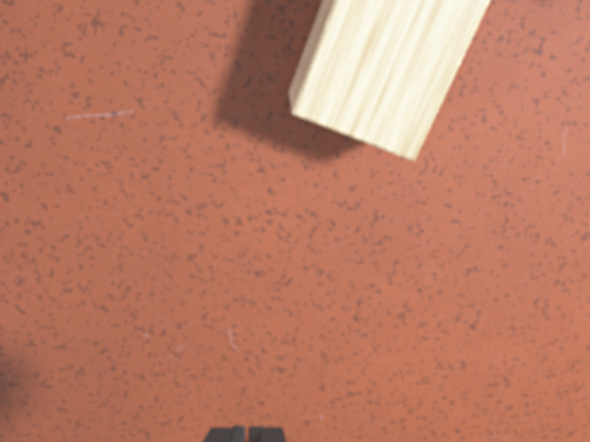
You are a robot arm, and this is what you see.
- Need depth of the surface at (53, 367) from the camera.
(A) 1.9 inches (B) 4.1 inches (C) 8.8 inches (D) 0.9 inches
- (C) 8.8 inches
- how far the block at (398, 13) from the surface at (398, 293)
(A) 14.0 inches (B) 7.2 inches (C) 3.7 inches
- (C) 3.7 inches
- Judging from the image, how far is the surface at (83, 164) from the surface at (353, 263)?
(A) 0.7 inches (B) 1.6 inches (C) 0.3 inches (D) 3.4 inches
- (D) 3.4 inches
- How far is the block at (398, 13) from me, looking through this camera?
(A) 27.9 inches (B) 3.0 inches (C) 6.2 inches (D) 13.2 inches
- (C) 6.2 inches
